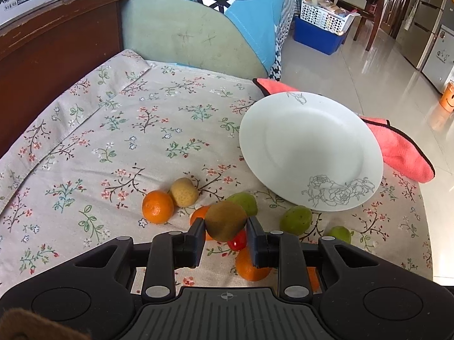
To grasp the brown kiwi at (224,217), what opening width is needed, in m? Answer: 0.026 metres
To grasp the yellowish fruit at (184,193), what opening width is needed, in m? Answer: 0.024 metres
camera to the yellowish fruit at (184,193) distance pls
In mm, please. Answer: 221 millimetres
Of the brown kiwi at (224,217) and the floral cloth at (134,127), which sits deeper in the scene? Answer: the floral cloth
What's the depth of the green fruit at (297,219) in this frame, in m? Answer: 0.215 metres
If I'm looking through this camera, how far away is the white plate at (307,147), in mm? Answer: 307 millimetres
